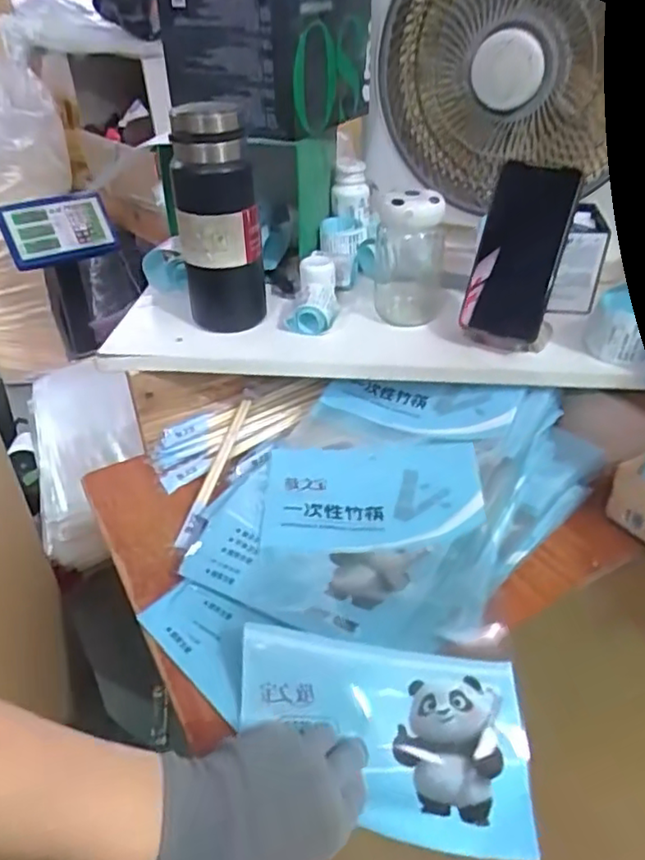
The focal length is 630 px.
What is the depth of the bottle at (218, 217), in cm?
63.5
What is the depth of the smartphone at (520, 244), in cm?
60.7
